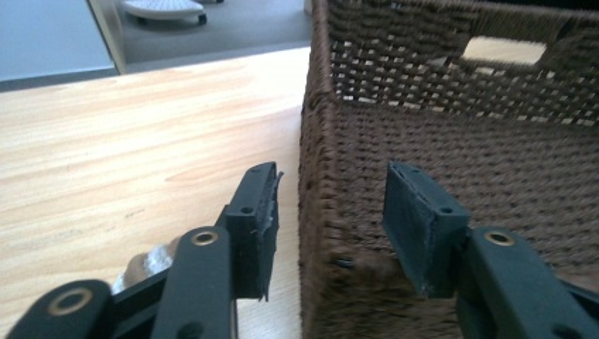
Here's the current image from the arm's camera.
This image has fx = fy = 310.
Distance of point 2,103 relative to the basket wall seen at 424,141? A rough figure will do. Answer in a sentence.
It comes to 17 inches.

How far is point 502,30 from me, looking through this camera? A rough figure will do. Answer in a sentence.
It's about 11 inches away.

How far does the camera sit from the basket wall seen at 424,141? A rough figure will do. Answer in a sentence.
The basket wall seen at 424,141 sits about 12 inches away.

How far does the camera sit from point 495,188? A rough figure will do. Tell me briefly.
Around 11 inches.

